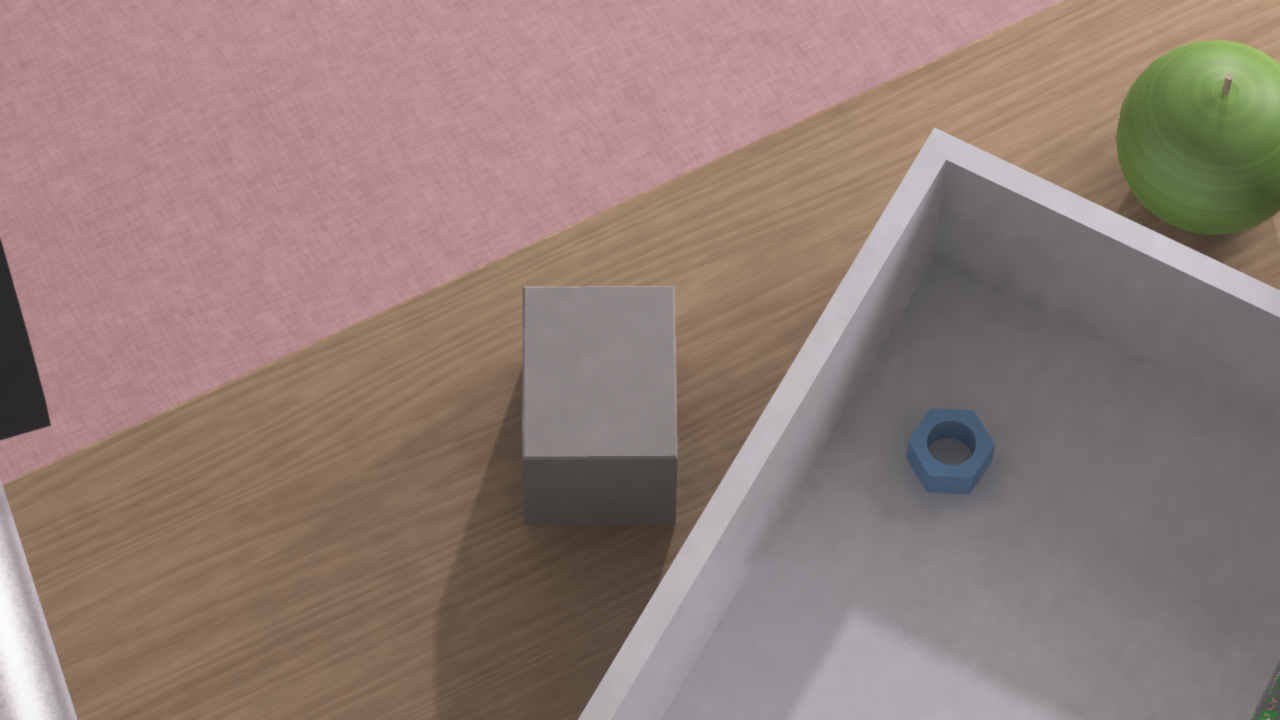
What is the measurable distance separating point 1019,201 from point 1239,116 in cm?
8.7

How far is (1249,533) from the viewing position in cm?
152.7

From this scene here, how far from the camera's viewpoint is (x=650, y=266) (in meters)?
1.576

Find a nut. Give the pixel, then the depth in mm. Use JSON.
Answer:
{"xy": [956, 429], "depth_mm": 1536}

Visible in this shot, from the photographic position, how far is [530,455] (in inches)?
58.40

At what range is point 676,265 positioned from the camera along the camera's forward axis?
157.7 centimetres

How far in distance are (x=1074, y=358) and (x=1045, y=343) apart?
0.011m

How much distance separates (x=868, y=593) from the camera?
1516 mm

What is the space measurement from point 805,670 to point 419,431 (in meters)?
0.160

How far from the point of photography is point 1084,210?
4.927ft

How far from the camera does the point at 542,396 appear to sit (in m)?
1.493

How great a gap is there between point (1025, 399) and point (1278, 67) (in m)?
0.145

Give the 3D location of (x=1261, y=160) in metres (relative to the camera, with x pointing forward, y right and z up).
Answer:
(1.535, 0.213, 0.068)

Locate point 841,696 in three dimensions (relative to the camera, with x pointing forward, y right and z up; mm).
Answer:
(1499, 67, -113)

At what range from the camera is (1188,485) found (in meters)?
1.535
